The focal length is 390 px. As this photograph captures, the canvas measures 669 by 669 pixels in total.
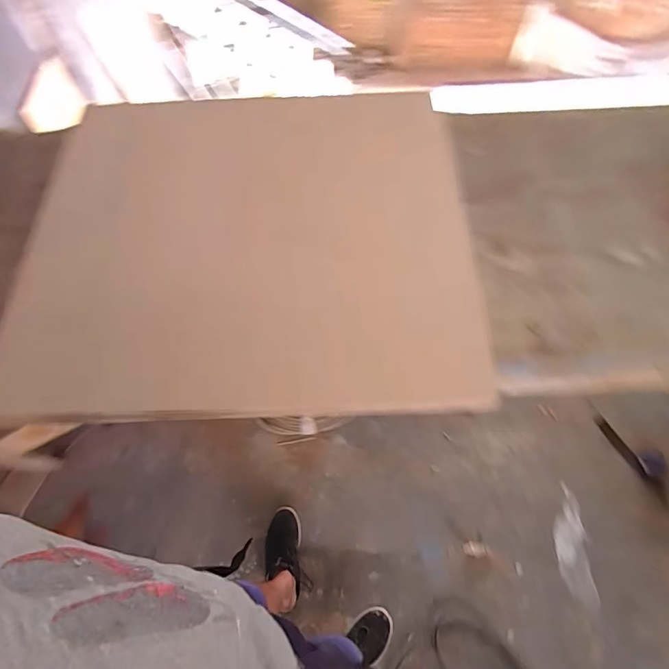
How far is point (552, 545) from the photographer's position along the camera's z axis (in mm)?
1209

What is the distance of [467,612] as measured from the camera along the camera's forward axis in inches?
44.40

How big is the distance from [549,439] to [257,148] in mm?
1264

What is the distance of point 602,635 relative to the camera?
1.11m

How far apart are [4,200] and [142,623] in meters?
0.99

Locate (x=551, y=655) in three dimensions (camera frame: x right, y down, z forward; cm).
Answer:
(61.3, 90.7, 111.0)

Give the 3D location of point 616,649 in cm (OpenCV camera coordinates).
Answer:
(79.3, 88.6, 110.5)

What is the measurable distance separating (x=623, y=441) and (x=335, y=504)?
97.6 centimetres

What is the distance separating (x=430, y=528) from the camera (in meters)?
1.26

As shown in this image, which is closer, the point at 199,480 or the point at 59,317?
the point at 59,317

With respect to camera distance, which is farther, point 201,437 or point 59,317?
point 201,437

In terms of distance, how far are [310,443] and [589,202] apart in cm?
106.6

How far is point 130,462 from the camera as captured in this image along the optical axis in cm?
137.4

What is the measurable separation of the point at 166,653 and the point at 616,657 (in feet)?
4.74

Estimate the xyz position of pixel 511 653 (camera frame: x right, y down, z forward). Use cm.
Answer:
(49.7, 89.9, 110.7)

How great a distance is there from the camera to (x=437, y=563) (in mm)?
1205

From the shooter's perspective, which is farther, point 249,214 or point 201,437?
point 201,437

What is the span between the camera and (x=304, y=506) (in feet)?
4.28

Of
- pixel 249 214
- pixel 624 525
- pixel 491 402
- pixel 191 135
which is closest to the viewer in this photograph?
pixel 491 402

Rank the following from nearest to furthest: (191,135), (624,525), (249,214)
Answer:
(191,135) → (249,214) → (624,525)

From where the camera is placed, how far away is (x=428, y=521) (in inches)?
49.87

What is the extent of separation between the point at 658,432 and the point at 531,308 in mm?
1028

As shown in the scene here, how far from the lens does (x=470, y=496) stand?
4.274 feet
